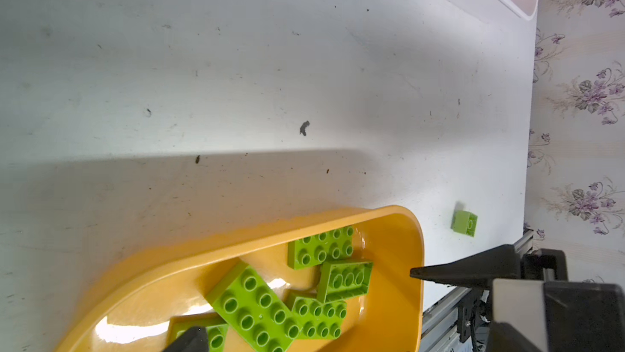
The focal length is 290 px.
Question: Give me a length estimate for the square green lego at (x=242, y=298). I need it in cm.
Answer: 7 cm

